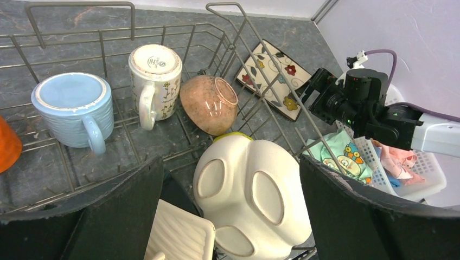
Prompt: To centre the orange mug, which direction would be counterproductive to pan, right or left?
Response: right

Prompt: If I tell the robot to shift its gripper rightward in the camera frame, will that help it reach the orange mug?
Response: no

